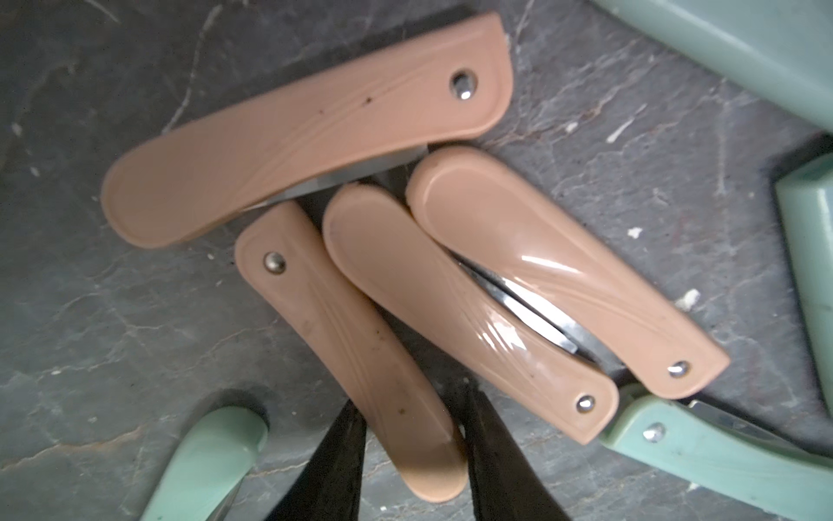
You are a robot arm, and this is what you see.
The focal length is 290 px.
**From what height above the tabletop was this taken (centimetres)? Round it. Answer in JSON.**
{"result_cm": 8}

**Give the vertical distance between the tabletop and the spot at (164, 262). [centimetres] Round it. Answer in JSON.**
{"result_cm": 0}

